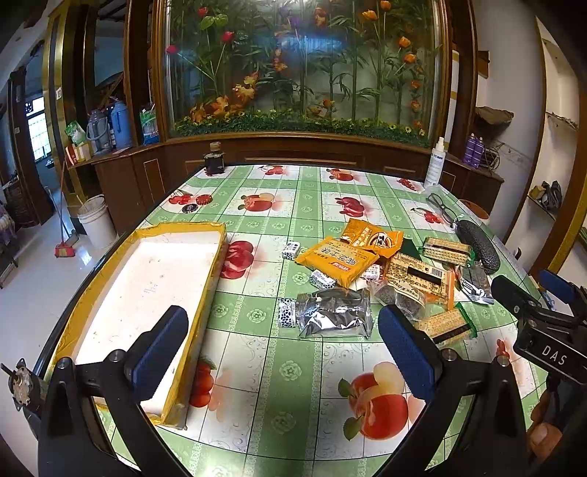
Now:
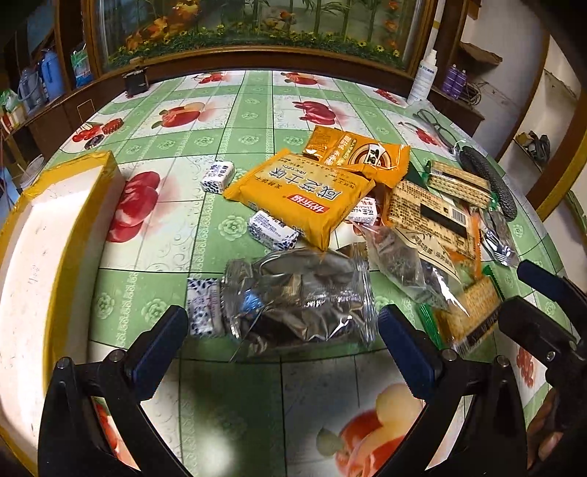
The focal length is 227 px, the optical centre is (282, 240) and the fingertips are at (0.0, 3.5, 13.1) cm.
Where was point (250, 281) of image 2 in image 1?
[310, 301]
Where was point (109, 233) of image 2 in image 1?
[222, 273]
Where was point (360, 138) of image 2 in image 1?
[374, 228]
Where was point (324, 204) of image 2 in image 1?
[349, 267]
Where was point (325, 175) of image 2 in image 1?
[351, 252]
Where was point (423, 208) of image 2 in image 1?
[410, 269]
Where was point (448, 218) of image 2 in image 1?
[428, 274]
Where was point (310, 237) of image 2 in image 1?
[341, 283]
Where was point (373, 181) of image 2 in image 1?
[378, 255]
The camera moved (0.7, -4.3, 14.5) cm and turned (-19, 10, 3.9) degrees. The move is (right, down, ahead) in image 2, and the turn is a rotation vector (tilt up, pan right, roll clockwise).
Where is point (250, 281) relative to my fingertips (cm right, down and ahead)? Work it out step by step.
Match in image 1: (310, 301)
Lens distortion: small
Corrected for the turn = (310, 301) rotated by (19, -10, -3.9) degrees = (271, 223)
Disparity in y = 223 - 281 = -58 px
Pixels from centre = 223 - 240 = -17 px
Depth = (focal length · move down - pixels from centre · move ahead) / disparity = (227 · (-4.3) - (-17) · 14.5) / (-58) = (-976.1 - (-246.5)) / (-58) = -729.6 / (-58) = 12.6 cm
Right of the camera = (x - centre x) · depth / focal length = (250 - 282) · 12.6 / 227 = -1.8 cm
Down from the camera = (y - centre y) · depth / focal length = (281 - 240) · 12.6 / 227 = 2.3 cm
From the fingertips = (right, down, depth) - fingertips = (-1.8, 2.3, 12.6) - (0.0, 3.5, 13.1) = (-1.8, -1.2, -0.5) cm
Would the fingertips close on that exact spot? maybe
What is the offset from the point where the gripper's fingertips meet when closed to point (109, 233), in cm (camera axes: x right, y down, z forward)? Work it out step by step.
Match in image 1: (222, 273)
Lens distortion: too large to triangulate
Estimated depth ≈ 15.5 cm
Right of the camera ≈ -14.9 cm
Down from the camera ≈ -0.6 cm
From the fingertips = (right, down, depth) - fingertips = (-14.9, -0.6, 15.5) - (0.0, 3.5, 13.1) = (-14.9, -4.1, 2.4) cm
Would the fingertips close on that exact spot? no
